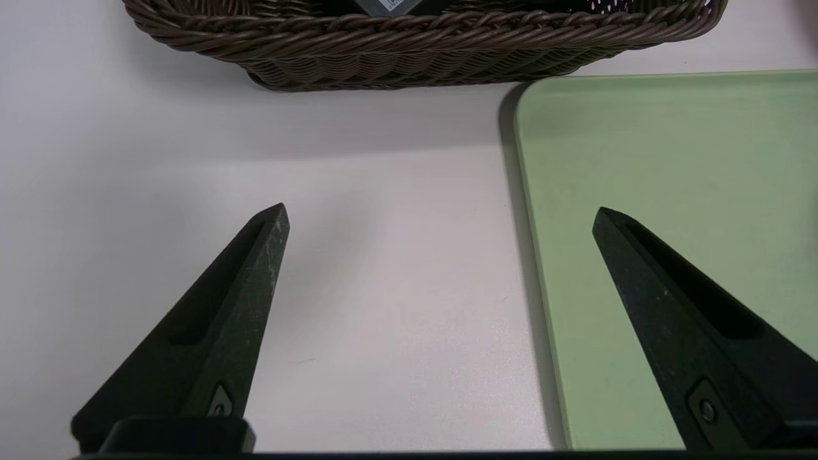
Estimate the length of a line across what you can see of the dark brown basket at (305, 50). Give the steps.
True size ≈ 24.2 cm
Edges: (167, 45), (655, 45)
Size in the image = 655 − 167 = 488 px
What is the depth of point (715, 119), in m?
0.32
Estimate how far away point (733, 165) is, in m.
0.31
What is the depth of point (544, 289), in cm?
26.3
